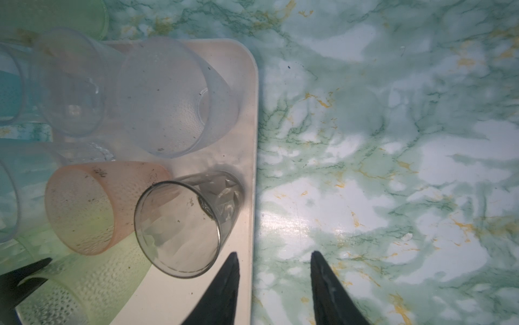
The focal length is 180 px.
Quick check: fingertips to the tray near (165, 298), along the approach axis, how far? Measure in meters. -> Something like 0.082 m.
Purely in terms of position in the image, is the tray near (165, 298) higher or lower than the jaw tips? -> The tray near (165, 298) is lower in the image.
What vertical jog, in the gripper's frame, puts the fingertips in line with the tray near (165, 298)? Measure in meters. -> You'd move 0.188 m down.
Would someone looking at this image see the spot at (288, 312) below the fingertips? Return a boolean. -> True.
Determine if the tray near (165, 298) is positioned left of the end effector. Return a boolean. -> True
